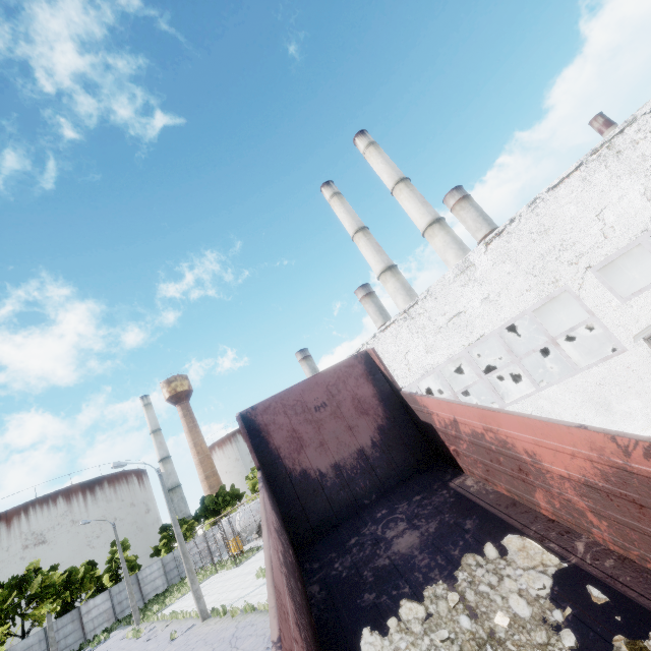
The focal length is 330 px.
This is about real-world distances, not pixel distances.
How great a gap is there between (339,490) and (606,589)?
149 inches

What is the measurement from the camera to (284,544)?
4.35 metres

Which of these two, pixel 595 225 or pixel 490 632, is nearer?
pixel 490 632

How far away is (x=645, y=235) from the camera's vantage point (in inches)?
353

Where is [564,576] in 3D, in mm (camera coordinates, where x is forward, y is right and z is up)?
(3152, 2310, -2428)

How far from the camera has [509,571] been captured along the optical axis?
341 cm

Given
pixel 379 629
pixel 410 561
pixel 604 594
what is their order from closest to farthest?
pixel 604 594, pixel 379 629, pixel 410 561

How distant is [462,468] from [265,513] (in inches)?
129

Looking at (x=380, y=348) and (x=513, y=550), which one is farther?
(x=380, y=348)

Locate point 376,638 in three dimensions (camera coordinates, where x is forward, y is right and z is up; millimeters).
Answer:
(3346, 528, -3215)

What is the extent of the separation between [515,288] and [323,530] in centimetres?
988

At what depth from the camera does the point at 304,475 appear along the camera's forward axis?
596cm

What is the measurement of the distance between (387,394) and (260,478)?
2942 millimetres

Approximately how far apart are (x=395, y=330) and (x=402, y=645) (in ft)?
39.4

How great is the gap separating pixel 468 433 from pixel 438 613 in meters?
2.18

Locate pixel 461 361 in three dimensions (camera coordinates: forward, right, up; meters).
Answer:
(30.89, 12.89, -3.43)

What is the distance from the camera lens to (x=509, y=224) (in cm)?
1112

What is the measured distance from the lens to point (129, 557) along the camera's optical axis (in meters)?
43.6

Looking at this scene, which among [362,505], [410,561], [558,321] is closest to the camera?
[410,561]

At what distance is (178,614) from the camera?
2258 cm

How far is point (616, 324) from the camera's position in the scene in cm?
951

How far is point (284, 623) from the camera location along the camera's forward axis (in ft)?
8.20
